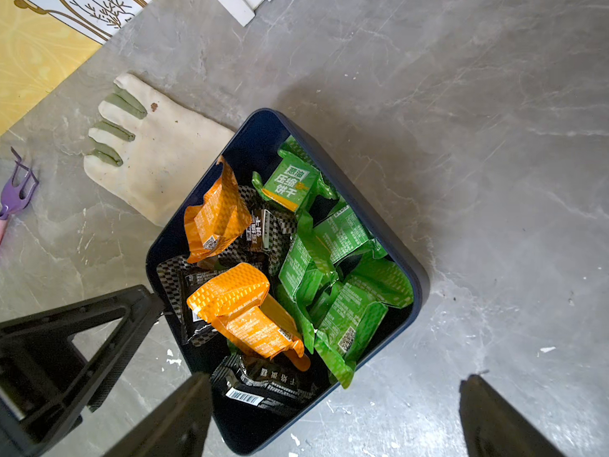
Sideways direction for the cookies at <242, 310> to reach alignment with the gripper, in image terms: right.
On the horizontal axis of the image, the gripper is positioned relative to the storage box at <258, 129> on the right.
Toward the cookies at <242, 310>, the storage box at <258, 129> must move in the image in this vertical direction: down.
